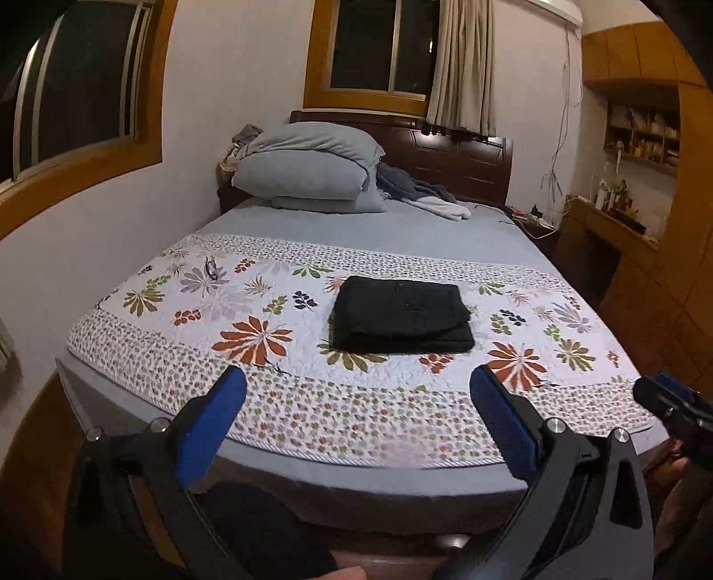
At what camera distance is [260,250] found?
0.99 m

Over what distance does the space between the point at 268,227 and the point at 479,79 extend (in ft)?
6.30

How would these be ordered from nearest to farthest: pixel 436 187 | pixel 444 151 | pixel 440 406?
pixel 440 406 → pixel 436 187 → pixel 444 151

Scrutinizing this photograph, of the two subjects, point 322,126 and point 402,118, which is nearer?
point 322,126

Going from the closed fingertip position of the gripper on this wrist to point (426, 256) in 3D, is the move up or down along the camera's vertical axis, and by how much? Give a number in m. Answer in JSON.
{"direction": "up", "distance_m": 0.178}

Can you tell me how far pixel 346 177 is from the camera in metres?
1.28

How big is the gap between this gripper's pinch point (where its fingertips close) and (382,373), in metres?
0.43

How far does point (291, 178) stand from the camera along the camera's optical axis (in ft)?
4.18

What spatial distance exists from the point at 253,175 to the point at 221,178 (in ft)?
3.02

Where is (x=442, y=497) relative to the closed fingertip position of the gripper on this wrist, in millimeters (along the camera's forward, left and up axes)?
(207, -136, -297)

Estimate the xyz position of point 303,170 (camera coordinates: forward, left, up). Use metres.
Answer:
(1.267, 0.279, 0.615)

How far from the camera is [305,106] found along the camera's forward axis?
189.8cm

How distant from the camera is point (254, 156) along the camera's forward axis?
1.26 m

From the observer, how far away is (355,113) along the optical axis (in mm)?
1849

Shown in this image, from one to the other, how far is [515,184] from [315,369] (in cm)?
231.6

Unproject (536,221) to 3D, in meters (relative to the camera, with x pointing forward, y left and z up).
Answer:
(1.887, -1.480, 0.592)

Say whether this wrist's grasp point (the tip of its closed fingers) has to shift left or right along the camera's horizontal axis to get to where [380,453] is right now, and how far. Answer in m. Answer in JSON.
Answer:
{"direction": "right", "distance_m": 0.036}

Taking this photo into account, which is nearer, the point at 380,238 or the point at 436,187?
the point at 380,238

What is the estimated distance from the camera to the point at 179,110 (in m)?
1.19

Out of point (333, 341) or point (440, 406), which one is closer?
point (440, 406)

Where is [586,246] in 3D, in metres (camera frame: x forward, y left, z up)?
(1.775, -2.014, 0.407)

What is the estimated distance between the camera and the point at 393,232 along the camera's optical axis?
49.44 inches

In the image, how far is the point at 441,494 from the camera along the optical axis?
338 millimetres

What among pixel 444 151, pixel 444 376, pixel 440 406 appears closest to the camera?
pixel 440 406

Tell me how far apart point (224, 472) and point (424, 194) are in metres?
1.71

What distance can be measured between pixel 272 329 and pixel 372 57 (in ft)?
7.78

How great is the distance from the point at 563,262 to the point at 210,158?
3.17 meters
